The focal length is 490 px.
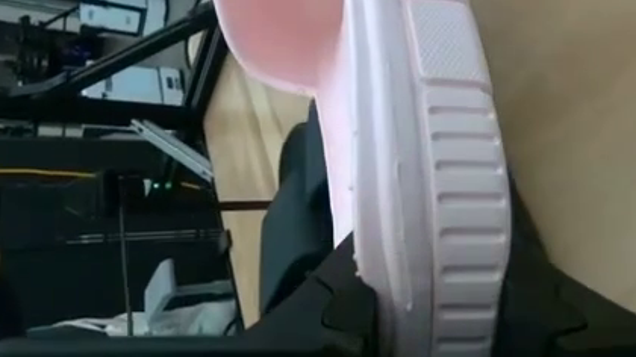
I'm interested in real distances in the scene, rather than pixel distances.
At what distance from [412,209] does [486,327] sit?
0.87 inches

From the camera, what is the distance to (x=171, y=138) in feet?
2.742

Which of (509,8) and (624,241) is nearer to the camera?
(624,241)

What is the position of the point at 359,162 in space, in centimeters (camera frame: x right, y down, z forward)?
(0.7, -0.3, 7.6)

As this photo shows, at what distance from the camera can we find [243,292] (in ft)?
2.217

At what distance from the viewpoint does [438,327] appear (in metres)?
0.074

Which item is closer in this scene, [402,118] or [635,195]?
[402,118]

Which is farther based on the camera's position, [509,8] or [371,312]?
[509,8]

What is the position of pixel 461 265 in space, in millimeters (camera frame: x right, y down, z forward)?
(21, 13, 72)

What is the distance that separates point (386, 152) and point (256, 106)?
59.2cm

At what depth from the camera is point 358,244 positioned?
76 millimetres

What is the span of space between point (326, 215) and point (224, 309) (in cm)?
145.0

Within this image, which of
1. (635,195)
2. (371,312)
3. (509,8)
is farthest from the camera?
(509,8)

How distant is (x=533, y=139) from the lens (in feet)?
0.698

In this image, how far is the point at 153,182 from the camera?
1040 millimetres

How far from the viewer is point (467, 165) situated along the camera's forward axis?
0.238 feet

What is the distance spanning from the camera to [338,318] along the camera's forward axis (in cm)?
6.3

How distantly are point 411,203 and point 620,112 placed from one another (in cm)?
15.0

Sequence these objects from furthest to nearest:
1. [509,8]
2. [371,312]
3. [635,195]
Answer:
[509,8], [635,195], [371,312]

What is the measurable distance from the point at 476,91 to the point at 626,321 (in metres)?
0.039

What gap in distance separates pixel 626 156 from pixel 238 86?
2.005 ft

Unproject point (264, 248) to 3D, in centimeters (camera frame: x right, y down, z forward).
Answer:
(-3.3, 4.5, 32.2)

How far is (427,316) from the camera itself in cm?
7.4
